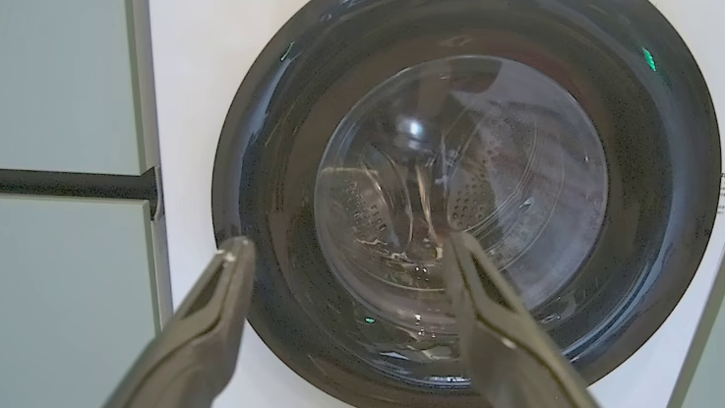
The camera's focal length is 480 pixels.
In camera coordinates, the round dark door located at <461, 182> has a depth of 0.503 metres.
The z-distance from the camera to point <479, 145> is 0.487 metres.
Point <593, 226> has a depth from the camera of 0.498 metres.
Looking through the camera, point <90, 269> is about 0.520 metres away.
